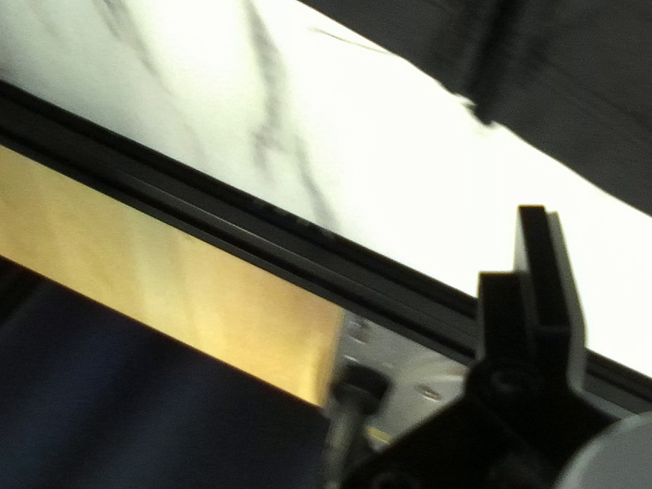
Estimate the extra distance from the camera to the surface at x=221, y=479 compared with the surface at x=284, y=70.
0.393 m.

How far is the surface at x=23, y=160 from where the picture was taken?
0.365 m.

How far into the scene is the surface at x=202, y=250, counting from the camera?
0.349 m.

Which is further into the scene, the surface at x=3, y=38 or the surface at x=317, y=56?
The surface at x=3, y=38.

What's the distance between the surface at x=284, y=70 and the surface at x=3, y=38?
0.113 m.

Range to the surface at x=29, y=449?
0.629 m.

